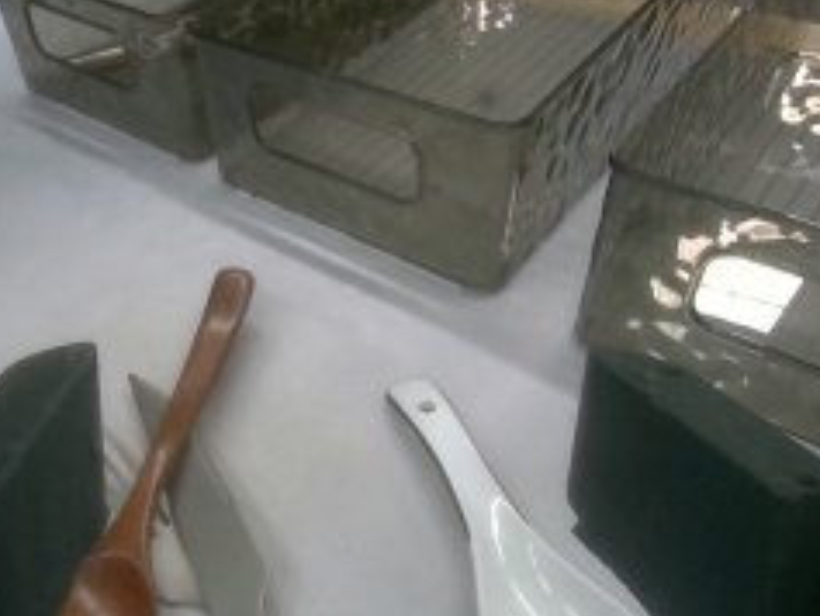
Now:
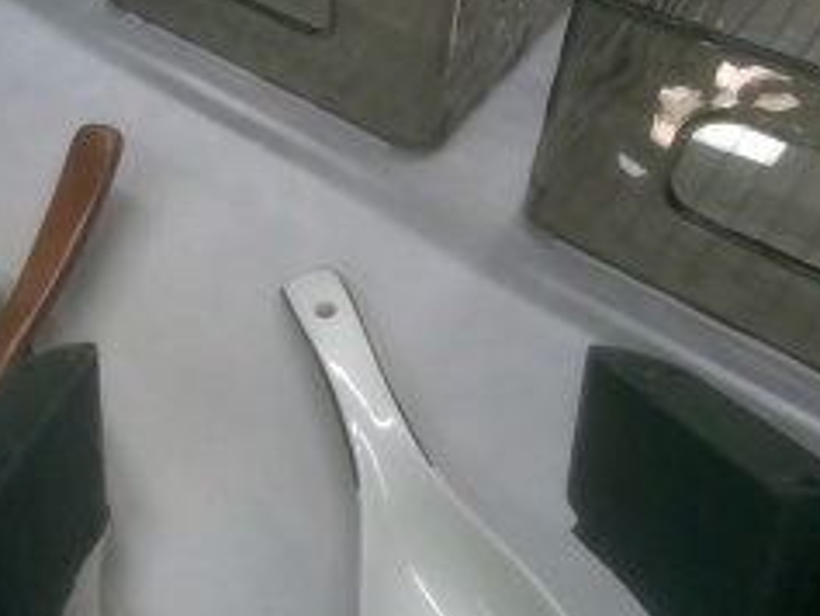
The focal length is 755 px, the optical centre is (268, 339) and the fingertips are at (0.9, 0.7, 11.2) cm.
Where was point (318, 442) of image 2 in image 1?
[428, 509]
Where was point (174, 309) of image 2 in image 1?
[299, 411]
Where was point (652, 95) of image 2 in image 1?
[673, 241]
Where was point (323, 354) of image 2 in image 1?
[429, 439]
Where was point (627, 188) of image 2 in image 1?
[660, 311]
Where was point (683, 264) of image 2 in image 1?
[710, 367]
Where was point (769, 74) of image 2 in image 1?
[761, 224]
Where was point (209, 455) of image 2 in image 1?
[339, 522]
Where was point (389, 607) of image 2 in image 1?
out of view
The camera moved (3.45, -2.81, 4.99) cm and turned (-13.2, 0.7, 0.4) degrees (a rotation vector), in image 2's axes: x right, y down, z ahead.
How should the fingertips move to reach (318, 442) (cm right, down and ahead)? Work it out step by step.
Match in image 1: (428, 509)
Lens distortion: small
Corrected for the turn = (428, 509) rotated by (13.2, -0.7, -0.4) degrees = (415, 331)
Shift in y = 331 − 442 = -111 px
Pixels from centre = 331 − 339 = -8 px
Depth = (focal length × move down − pixels from centre × move ahead) ÷ shift = (755 × (-2.81) − (-8) × 4.99) ÷ (-111) = (-2121.55 − (-39.92)) ÷ (-111) = -2081.63 ÷ (-111) = 18.8 cm
Right of the camera = (x − centre x) × depth ÷ focal length = (318 − 268) × 18.8 ÷ 755 = 1.2 cm
Down from the camera = (y − centre y) × depth ÷ focal length = (442 − 339) × 18.8 ÷ 755 = 2.6 cm
Offset = (right, down, depth) − fingertips = (1.2, 2.6, 18.8) − (0.9, 0.7, 11.2) = (0.3, 1.9, 7.6) cm
Between the fingers? no
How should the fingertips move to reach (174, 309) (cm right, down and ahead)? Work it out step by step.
Match in image 1: (299, 411)
Lens distortion: small
Corrected for the turn = (299, 411) rotated by (13.2, -0.7, -0.4) degrees = (290, 236)
Shift in x = 290 − 174 = 116 px
Pixels from centre = 290 − 268 = 22 px
Depth = (focal length × move right − pixels from centre × move ahead) ÷ shift = (755 × 3.45 − 22 × 4.99) ÷ 116 = (2604.75 − 109.78) ÷ 116 = 2494.97 ÷ 116 = 21.5 cm
Right of the camera = (x − centre x) × depth ÷ focal length = (174 − 268) × 21.5 ÷ 755 = -2.7 cm
Down from the camera = (y − centre y) × depth ÷ focal length = (309 − 339) × 21.5 ÷ 755 = -0.9 cm
Offset = (right, down, depth) − fingertips = (-2.7, -0.9, 21.5) − (0.9, 0.7, 11.2) = (-3.6, -1.6, 10.3) cm
Between the fingers? no
